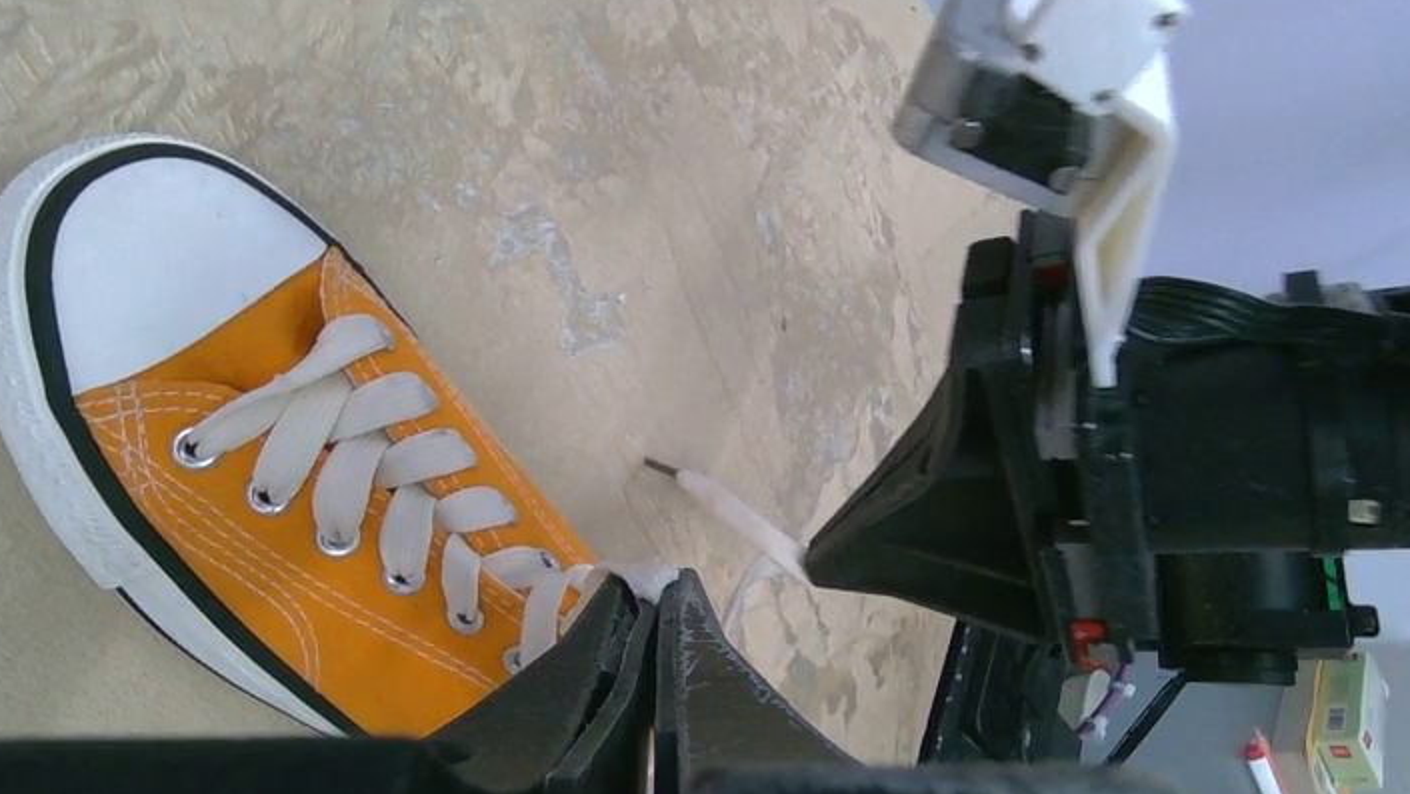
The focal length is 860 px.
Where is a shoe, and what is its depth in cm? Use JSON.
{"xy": [275, 481], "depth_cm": 18.3}
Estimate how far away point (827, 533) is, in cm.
26.8
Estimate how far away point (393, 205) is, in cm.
25.8
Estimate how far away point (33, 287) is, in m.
0.16
